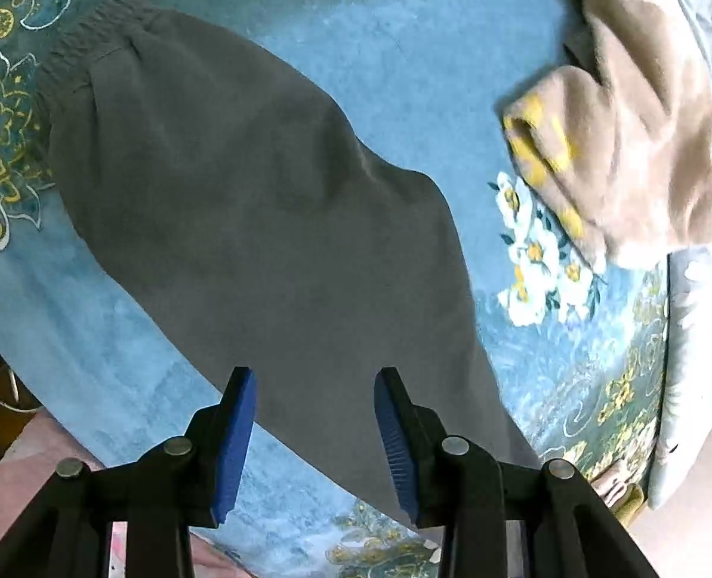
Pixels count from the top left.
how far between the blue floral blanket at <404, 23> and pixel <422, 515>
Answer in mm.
343 millimetres
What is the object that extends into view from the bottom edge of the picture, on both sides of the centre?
A robotic gripper
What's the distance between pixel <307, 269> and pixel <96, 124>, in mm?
189 millimetres
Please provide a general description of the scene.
A dark grey garment with a gathered, elastic-looking edge lies spread across blue floral bedding. A fuzzy beige textile with yellow patches rests at the upper right, and some pink fabric is visible at the lower left. Two black gripper fingers with blue inner pads extend into view from the bottom.
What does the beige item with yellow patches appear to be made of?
Soft, fuzzy plush fabric
